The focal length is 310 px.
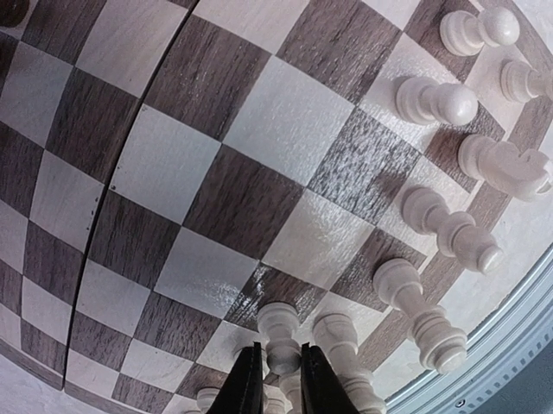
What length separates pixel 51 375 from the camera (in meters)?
0.123

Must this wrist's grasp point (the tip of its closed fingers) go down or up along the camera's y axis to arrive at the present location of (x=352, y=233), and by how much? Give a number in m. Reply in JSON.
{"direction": "up", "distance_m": 0.042}

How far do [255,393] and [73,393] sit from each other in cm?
14.1

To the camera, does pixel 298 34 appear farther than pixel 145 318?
No

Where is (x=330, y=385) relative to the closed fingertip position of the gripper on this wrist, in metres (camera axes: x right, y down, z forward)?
(0.012, -0.006, -0.027)

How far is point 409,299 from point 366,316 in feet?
0.105

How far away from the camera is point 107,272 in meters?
0.102

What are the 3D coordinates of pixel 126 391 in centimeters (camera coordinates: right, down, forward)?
(-8.0, 9.8, 12.8)

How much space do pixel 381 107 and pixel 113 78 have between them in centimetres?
8.5

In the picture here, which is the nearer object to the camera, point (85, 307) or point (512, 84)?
point (512, 84)

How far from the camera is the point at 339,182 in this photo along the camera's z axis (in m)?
0.098

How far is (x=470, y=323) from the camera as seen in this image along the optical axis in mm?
167

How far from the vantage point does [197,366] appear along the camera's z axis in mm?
123

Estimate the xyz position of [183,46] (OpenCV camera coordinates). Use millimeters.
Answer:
(-27, -47, 78)

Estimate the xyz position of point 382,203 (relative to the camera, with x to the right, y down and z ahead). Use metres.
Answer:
(0.036, -0.001, 0.102)

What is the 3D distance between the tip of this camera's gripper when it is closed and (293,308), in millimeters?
23

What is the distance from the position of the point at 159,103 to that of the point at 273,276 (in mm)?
70

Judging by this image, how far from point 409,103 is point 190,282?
0.096m

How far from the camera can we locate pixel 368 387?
84 mm

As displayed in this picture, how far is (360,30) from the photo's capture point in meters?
0.081

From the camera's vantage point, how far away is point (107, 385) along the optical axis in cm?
12.6

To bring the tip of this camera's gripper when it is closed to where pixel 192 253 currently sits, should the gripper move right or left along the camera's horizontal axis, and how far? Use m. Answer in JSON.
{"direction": "left", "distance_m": 0.031}

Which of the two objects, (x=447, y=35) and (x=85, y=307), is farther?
(x=85, y=307)

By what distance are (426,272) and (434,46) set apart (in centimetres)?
8.8

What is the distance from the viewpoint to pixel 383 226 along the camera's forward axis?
105mm
